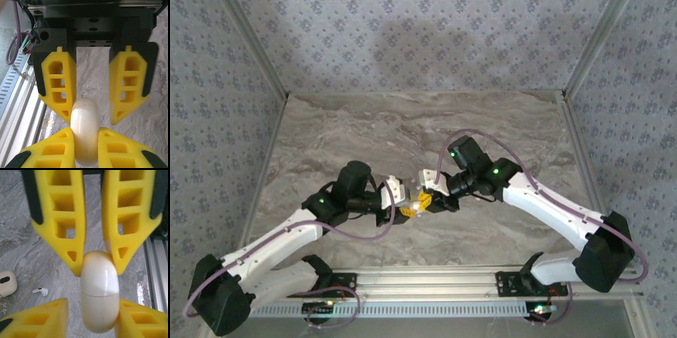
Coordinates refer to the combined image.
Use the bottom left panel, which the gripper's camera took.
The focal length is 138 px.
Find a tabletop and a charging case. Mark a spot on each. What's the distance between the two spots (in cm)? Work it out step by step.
Tabletop: at (16, 240), depth ≈ 36.5 cm
Charging case: at (99, 292), depth ≈ 6.6 cm
Offset in the image plane ≈ 20.5 cm
Depth offset = 36.5 − 6.6 = 29.9 cm
Straight-line distance = √(offset in the image plane² + depth offset²) = √(20.5² + 29.9²) = 36.3 cm
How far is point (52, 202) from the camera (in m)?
0.064
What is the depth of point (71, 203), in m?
0.070
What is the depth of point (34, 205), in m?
0.063
